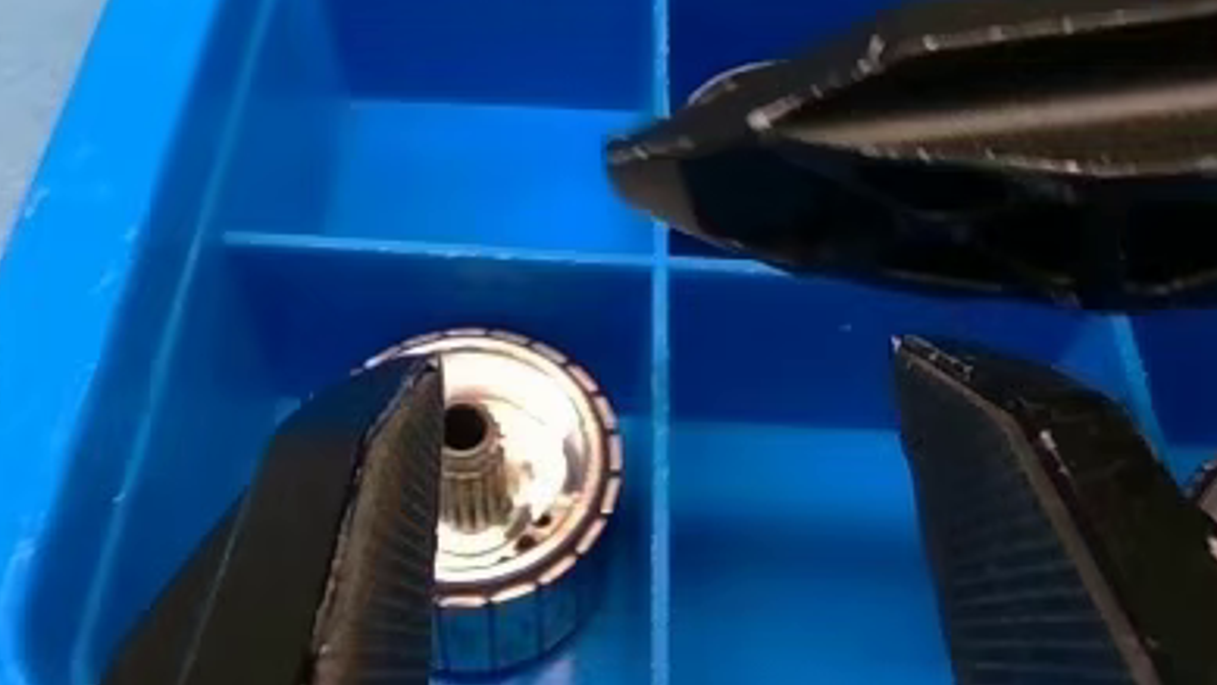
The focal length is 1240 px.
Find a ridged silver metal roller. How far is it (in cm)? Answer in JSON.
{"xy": [533, 430], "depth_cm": 14.3}
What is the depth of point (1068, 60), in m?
0.08
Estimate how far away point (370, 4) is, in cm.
18.8
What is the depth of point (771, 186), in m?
0.10
